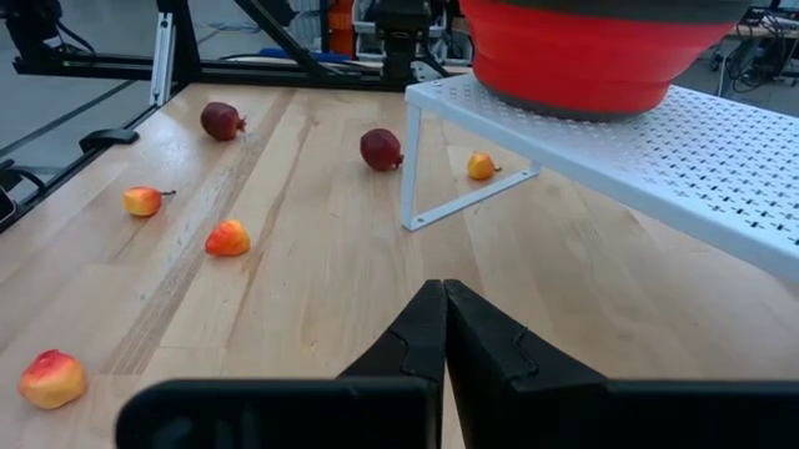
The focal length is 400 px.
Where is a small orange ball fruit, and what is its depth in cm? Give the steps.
Pixel: (51, 386)
Edge pixels: (31, 362), (74, 398)
Apparent size = √((74 − 31)² + (398 − 362)²) = 56 px
True size ≈ 3.1 cm
Distance from the camera = focal length × true size / apparent size = 400 × 3.1 / 56 = 22.1 cm
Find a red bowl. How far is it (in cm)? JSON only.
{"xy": [583, 67], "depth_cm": 23.5}
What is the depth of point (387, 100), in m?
0.684
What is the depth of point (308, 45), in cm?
277.9
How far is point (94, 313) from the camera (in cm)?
28.7
